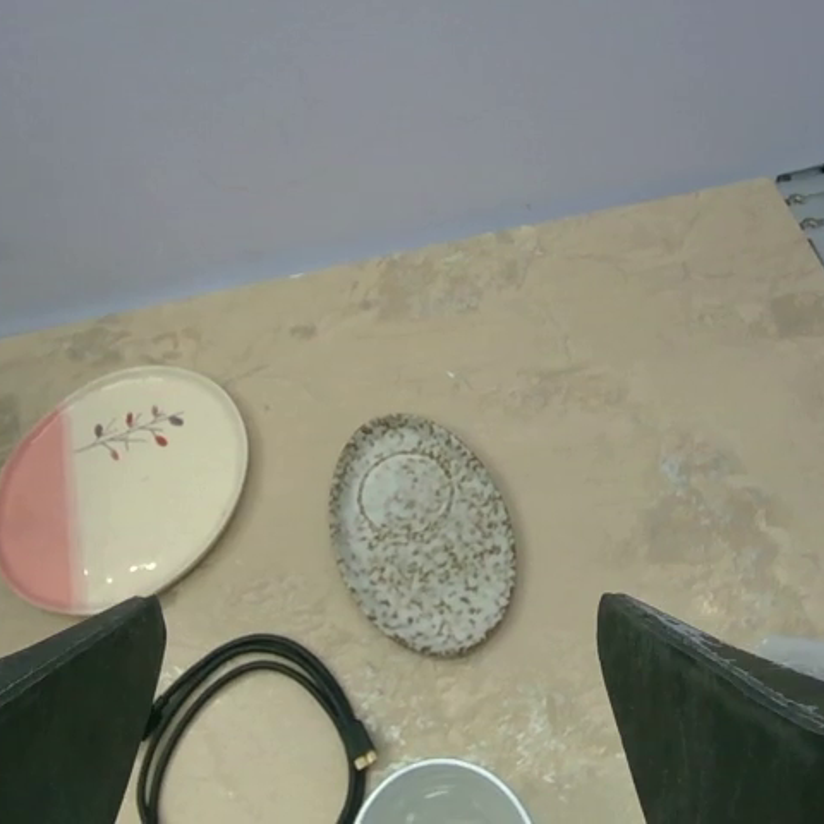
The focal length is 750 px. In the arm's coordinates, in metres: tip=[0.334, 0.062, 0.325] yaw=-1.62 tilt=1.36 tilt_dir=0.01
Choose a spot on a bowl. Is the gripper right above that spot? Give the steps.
Bowl: at (440, 790)
Going straight down, the gripper lands at: (494, 786)
Offset right in the image ≈ -0.025 m
Offset up in the image ≈ 0.002 m
Image right, in the arm's axes = (cos(yaw), sin(yaw)) = (cos(-1.62), sin(-1.62)) = (-0.049, -0.999)
Image up, in the arm's axes = (-sin(yaw), cos(yaw)) = (0.999, -0.049)
Move = offset right * image right + offset up * image up = -0.025 * (-0.049, -0.999) + 0.002 * (0.999, -0.049) = (0.003, 0.025) m
New position = tip + move = (0.334, 0.062) + (0.003, 0.025) = (0.337, 0.087) m
Distance to move = sqrt(0.003^2 + 0.025^2) = 0.025 m
Lined up (within 0.02 m)? 0.025 >= 0.02, so no
